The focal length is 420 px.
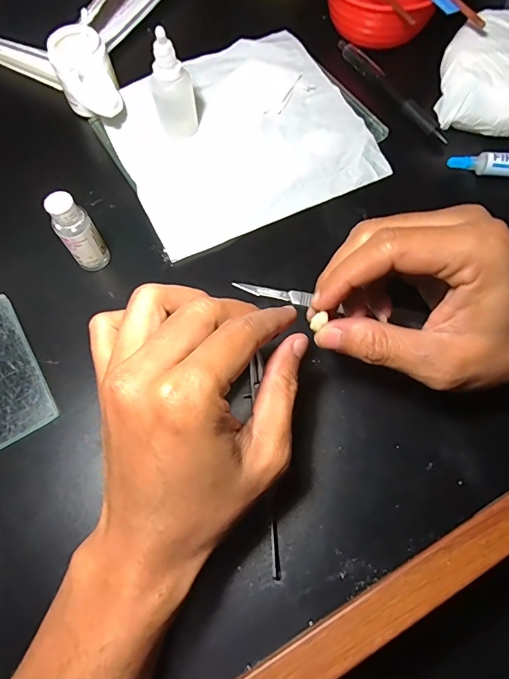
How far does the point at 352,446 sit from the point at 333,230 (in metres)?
0.158

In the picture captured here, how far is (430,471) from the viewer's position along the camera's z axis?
24.7 centimetres

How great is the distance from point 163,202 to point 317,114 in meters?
0.147

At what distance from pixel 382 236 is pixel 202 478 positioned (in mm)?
132

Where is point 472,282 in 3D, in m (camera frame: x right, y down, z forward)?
(0.098, -0.026, 0.187)

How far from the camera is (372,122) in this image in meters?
0.342

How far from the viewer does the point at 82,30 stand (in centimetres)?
32.4

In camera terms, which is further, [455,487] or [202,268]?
[202,268]

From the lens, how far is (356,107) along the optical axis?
348 millimetres

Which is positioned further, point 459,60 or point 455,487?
point 459,60

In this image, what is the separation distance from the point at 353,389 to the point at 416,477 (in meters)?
0.063

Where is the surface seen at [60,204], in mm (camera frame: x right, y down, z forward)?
(-117, -81, 251)

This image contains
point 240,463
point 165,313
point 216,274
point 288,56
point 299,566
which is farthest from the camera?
point 288,56

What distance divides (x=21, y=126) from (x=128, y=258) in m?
0.254

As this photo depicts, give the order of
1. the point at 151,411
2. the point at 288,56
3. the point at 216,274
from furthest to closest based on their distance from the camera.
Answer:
the point at 288,56 → the point at 216,274 → the point at 151,411

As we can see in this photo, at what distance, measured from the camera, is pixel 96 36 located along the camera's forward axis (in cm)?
32.1

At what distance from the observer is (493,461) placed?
24.8 centimetres

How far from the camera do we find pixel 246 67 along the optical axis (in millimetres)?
360

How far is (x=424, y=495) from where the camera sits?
24.2 cm

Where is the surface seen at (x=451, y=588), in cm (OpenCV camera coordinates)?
(10.5, 13.3, 22.2)

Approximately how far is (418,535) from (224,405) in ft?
0.494

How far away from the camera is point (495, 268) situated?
18.2 centimetres

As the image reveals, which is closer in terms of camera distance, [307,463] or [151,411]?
[151,411]
